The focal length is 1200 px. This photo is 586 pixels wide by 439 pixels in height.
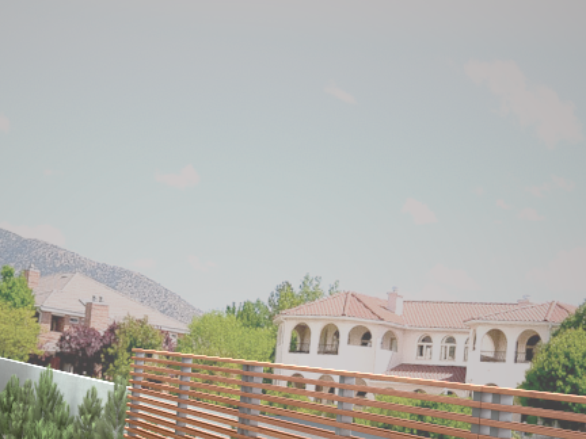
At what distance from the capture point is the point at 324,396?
8.23m

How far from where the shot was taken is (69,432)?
1990cm

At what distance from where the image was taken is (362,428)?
7.63 m

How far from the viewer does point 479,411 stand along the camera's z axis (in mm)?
6453

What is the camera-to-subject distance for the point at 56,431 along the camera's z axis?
2013 centimetres

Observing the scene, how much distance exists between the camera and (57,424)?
2006 centimetres

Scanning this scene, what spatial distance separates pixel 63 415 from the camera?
66.4ft
